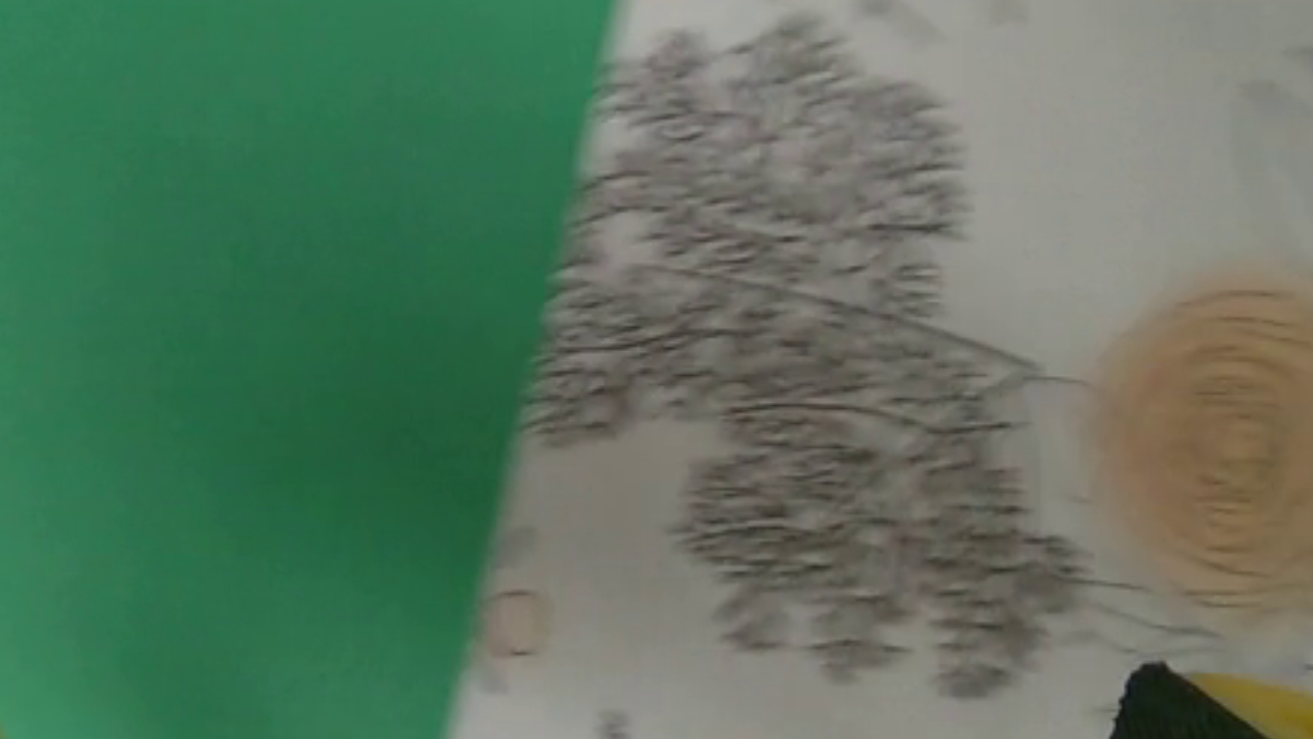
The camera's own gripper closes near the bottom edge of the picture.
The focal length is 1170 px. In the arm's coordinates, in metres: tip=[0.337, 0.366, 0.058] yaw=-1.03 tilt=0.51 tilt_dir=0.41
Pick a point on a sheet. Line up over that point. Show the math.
Sheet: at (40, 172)
Where the gripper would land: (536, 625)
Offset right in the image: about -0.056 m
Offset up in the image: about 0.052 m
Image right, in the arm's axes = (cos(yaw), sin(yaw)) = (cos(-1.03), sin(-1.03)) = (0.515, -0.857)
Image up, in the arm's axes = (-sin(yaw), cos(yaw)) = (0.857, 0.515)
Move = offset right * image right + offset up * image up = -0.056 * (0.515, -0.857) + 0.052 * (0.857, 0.515) = (0.016, 0.075) m
Goal = tip + move = (0.337, 0.366) + (0.016, 0.075) = (0.353, 0.441) m
Distance to move = sqrt(0.016^2 + 0.075^2) = 0.077 m
Already lined up (within 0.02 m)? 0.077 >= 0.02, so no
